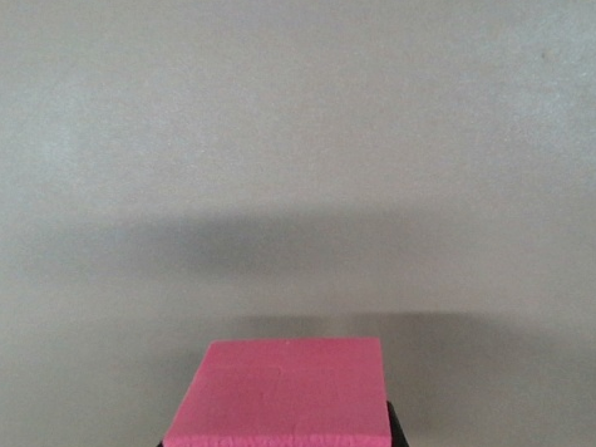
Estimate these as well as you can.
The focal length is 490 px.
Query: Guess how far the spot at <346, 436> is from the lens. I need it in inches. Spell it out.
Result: Four inches.
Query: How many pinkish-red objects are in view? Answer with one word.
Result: One
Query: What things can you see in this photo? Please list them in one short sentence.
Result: A pinkish-red, flat-faced object with dark edges in front of a plain greyish surface.
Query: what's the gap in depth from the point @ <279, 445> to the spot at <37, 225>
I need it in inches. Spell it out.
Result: Six inches.
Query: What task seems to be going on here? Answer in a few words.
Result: No clear task is visible
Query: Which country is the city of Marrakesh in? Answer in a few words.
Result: It's in Morocco
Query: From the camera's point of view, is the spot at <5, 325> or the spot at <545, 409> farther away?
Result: The spot at <5, 325>.
